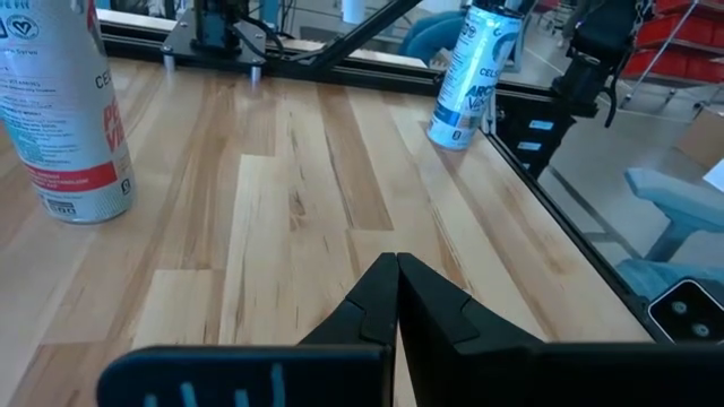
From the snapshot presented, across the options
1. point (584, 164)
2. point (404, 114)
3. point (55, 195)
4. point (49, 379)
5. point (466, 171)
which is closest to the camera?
point (49, 379)

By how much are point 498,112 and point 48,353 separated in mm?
626

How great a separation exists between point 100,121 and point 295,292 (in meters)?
0.160

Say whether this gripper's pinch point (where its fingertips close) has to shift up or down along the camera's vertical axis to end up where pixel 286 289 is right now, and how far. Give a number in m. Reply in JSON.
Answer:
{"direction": "down", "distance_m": 0.037}

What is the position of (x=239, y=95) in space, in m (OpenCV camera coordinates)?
(-0.154, -0.137, 0.449)

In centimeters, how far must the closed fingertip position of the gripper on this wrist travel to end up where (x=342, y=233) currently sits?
19.3

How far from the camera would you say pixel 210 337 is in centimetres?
21.1

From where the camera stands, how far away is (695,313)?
0.832ft

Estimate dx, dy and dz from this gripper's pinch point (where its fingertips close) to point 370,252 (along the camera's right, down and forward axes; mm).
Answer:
(-5, 17, 181)

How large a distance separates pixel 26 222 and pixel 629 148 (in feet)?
12.364

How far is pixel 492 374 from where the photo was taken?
45 mm

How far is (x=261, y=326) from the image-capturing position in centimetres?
22.3

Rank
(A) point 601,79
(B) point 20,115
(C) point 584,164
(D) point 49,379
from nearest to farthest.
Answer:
(D) point 49,379
(B) point 20,115
(A) point 601,79
(C) point 584,164

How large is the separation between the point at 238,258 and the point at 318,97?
296mm

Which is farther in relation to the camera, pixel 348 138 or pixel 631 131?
pixel 631 131

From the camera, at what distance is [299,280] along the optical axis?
0.836 feet

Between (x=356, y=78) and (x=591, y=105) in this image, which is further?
(x=591, y=105)

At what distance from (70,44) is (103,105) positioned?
1.50 inches

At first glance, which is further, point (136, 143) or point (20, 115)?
point (136, 143)

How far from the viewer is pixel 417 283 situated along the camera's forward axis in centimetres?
8.3

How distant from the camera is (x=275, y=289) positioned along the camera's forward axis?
245 millimetres

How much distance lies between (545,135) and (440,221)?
43.0 centimetres

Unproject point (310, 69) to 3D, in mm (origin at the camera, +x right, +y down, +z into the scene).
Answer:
(-76, -195, 518)

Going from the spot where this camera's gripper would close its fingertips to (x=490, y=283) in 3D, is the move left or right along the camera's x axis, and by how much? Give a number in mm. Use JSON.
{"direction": "right", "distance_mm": 90}

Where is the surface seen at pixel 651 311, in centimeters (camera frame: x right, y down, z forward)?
(22.1, 8.1, 28.0)

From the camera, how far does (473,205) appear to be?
0.371 meters

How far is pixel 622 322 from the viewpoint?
0.939 ft
